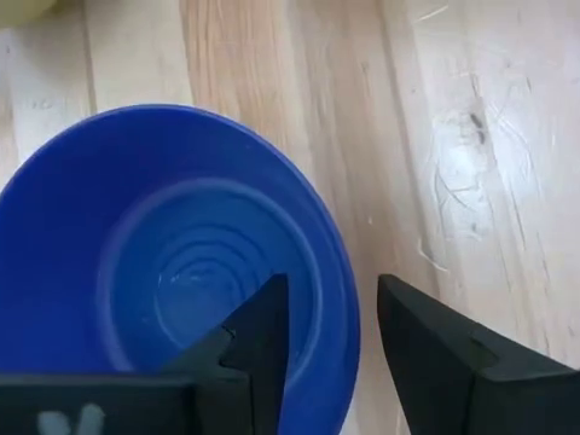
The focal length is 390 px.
- depth at point (x=549, y=334): 12.2 cm
- estimated depth of point (x=511, y=418): 5.0 cm
- Euclidean distance point (x=170, y=289) to point (x=352, y=152): 8.5 cm
- point (x=352, y=152) depth (from camera): 14.1 cm
- distance from point (x=305, y=329) to point (x=549, y=334): 7.8 cm
- depth reading for point (x=520, y=342): 12.4 cm
- Euclidean point (x=520, y=342)–point (x=511, y=418): 8.8 cm
- range to point (x=305, y=329): 13.7 cm
